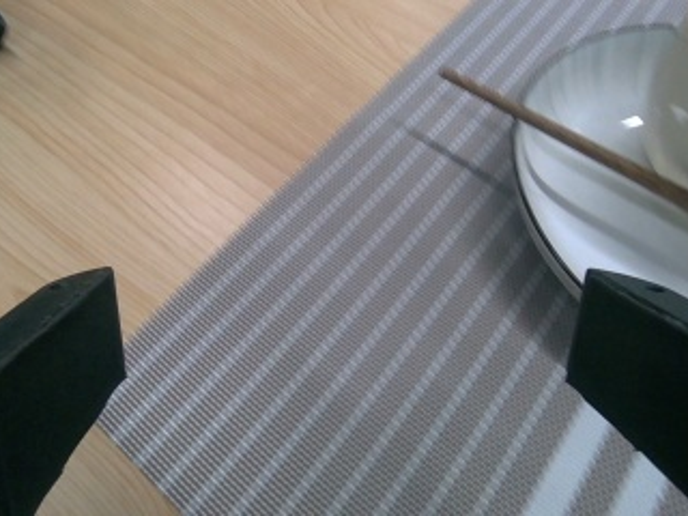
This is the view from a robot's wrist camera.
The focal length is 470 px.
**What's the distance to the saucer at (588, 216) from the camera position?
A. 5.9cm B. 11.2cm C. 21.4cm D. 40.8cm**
C

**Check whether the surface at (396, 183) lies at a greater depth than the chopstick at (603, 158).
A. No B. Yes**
B

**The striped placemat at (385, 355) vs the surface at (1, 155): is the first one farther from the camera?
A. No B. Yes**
A

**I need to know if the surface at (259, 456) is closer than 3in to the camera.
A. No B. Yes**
A

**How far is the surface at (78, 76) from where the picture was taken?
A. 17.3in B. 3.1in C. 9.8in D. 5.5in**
C

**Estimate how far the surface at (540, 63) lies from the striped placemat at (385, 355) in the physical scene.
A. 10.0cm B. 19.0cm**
B

